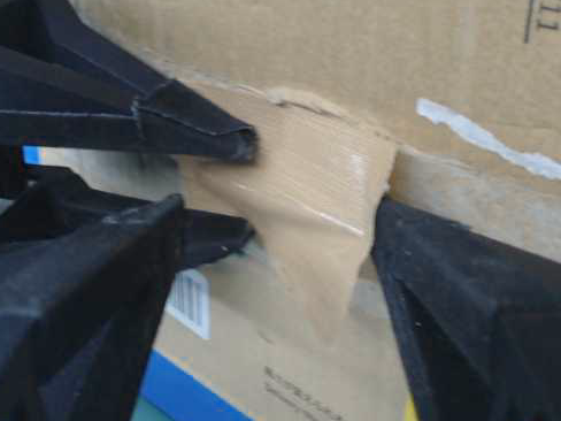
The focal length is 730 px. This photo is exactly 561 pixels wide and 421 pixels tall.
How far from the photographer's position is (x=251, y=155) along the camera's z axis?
0.544ft

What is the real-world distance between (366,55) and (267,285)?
0.076m

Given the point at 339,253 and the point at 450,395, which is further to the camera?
the point at 339,253

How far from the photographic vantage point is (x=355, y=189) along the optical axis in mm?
150

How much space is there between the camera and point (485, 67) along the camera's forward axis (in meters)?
0.129

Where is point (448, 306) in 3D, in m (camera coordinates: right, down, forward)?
(0.023, 0.013, 0.102)

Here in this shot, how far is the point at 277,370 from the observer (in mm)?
212

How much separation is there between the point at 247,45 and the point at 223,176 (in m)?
0.031

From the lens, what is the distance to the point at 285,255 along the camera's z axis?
0.173 meters

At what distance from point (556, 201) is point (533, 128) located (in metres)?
0.014

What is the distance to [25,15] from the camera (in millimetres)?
174

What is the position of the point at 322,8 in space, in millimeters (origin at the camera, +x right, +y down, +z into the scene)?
(9, -41, 149)

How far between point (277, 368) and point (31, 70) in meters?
0.110

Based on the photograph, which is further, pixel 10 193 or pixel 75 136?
pixel 10 193

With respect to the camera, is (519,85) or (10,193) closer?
(519,85)

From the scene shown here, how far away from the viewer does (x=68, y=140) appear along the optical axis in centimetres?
15.4

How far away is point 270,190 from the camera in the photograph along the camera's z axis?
0.165m

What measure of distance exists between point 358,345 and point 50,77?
9.6 centimetres

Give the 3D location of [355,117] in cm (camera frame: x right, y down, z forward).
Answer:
(1.6, -1.9, 15.4)

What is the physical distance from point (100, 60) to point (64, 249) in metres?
0.074

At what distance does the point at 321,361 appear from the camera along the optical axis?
7.73 inches
